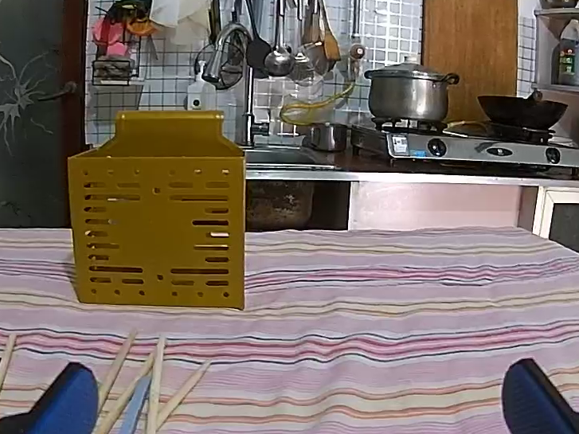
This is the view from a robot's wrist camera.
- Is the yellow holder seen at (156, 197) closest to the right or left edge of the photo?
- left
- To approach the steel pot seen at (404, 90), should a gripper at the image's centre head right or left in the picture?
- right
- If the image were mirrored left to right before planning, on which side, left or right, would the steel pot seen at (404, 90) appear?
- left
